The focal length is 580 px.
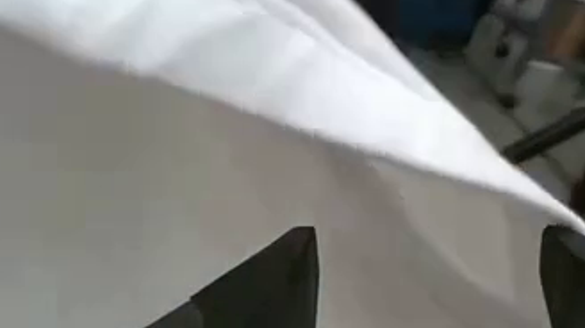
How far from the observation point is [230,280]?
8.4 centimetres

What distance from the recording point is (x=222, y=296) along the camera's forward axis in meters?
0.078

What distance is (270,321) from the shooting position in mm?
75

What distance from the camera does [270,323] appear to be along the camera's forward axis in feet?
0.248
